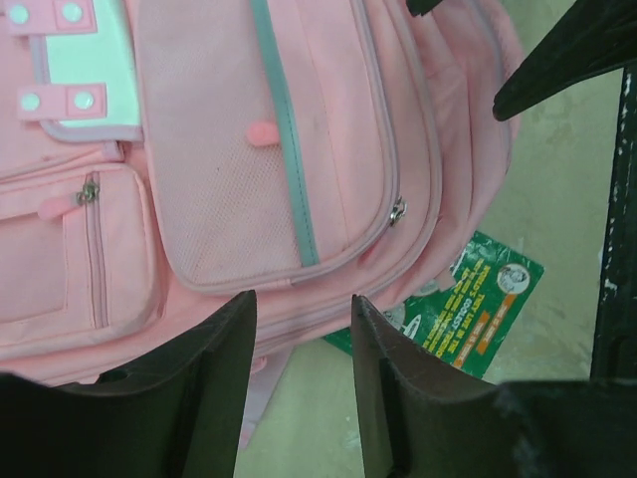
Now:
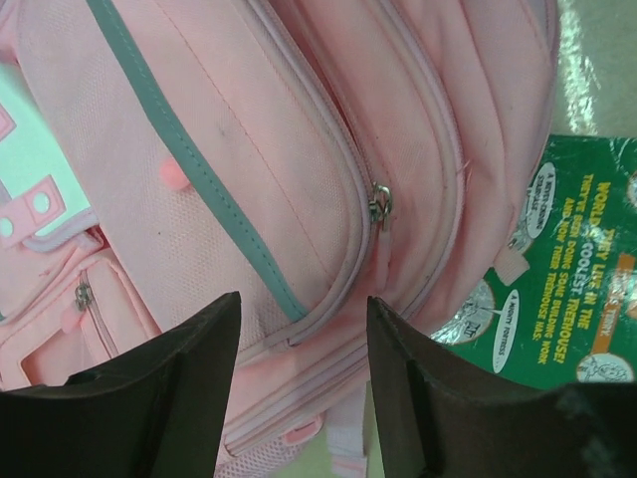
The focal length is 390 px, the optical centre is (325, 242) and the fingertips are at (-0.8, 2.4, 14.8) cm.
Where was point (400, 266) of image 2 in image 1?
[380, 259]
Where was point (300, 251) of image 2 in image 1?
[333, 219]
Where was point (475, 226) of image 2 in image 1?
[432, 253]
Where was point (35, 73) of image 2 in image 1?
[149, 8]
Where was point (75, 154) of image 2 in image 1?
[150, 81]
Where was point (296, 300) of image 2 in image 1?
[315, 250]
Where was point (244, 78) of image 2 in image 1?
[347, 102]
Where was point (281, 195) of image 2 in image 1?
[334, 180]
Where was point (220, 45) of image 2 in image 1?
[339, 78]
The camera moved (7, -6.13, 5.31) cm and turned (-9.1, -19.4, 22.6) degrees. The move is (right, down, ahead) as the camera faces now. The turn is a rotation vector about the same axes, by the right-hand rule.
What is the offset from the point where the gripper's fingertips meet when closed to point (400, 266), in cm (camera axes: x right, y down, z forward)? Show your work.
Same point in image 1: (380, 259)
Lens distortion: small
Corrected for the turn = (380, 259) rotated by (9.1, 19.4, -22.6) degrees = (515, 143)
Parallax in y = 143 - 266 = -123 px
Pixels from centre = 143 - 242 = -99 px
Depth = (focal length × move down - pixels from centre × move ahead) / parallax = (390 × (-6.13) - (-99) × 5.31) / (-123) = (-2390.7 - (-525.69)) / (-123) = -1865.01 / (-123) = 15.2 cm
Right of the camera = (x - centre x) × depth / focal length = (400 - 325) × 15.2 / 390 = 2.9 cm
Down from the camera = (y - centre y) × depth / focal length = (266 - 242) × 15.2 / 390 = 0.9 cm
From the fingertips = (right, down, depth) - fingertips = (2.9, 0.9, 15.2) - (-0.8, 2.4, 14.8) = (3.7, -1.5, 0.4) cm
Would the fingertips close on that exact spot? maybe
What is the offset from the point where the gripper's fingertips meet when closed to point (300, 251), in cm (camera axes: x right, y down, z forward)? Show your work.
Same point in image 1: (333, 219)
Lens distortion: small
Corrected for the turn = (333, 219) rotated by (9.1, 19.4, -22.6) degrees = (446, 124)
Parallax in x = 446 - 300 = 146 px
Pixels from centre = 446 - 325 = 121 px
Depth = (focal length × move right - pixels from centre × move ahead) / parallax = (390 × 7 - 121 × 5.31) / 146 = (2730 - 642.51) / 146 = 2087.49 / 146 = 14.3 cm
Right of the camera = (x - centre x) × depth / focal length = (300 - 325) × 14.3 / 390 = -0.9 cm
Down from the camera = (y - centre y) × depth / focal length = (251 - 242) × 14.3 / 390 = 0.3 cm
From the fingertips = (right, down, depth) - fingertips = (-0.9, 0.3, 14.3) - (-0.8, 2.4, 14.8) = (-0.1, -2.1, -0.5) cm
Would the fingertips close on that exact spot? maybe
